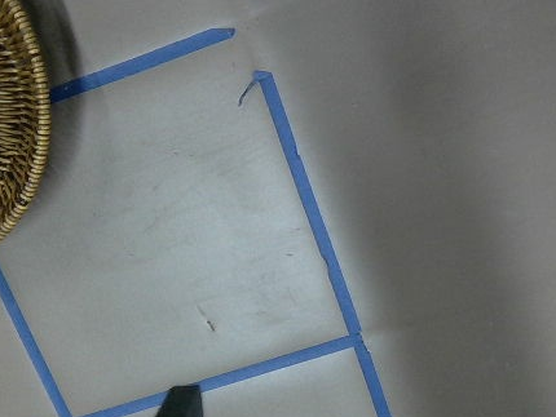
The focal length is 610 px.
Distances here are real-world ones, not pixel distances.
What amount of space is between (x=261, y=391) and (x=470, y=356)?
16.3 cm

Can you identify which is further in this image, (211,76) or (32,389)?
(32,389)

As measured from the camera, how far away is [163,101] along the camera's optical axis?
1.373 ft

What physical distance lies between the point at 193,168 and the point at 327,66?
117mm

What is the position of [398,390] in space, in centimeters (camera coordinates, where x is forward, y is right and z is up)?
(46.4, 9.4, -14.2)

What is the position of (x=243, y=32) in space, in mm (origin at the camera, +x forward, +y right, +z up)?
(399, -22, 115)

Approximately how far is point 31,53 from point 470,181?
0.968ft

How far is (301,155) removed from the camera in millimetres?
419

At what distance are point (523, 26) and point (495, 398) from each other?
278mm

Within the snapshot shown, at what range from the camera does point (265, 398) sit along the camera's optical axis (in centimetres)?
47.7

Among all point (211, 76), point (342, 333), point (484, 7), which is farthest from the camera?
point (342, 333)

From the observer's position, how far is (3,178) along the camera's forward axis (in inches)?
17.29

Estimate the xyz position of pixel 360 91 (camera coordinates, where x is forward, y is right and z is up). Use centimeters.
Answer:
(40.2, 5.5, 7.9)

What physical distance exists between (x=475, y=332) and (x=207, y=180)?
8.96 inches

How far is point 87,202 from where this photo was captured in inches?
17.51

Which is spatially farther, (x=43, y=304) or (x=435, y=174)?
(x=43, y=304)

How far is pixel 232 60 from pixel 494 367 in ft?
0.98

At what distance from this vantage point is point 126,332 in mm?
472

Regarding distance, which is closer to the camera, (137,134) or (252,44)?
(252,44)

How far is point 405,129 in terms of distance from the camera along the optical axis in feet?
1.33

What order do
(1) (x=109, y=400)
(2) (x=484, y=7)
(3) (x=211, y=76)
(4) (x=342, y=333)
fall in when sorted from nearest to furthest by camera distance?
(2) (x=484, y=7)
(3) (x=211, y=76)
(4) (x=342, y=333)
(1) (x=109, y=400)

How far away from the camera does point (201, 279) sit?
1.488 feet

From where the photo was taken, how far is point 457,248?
1.400 ft
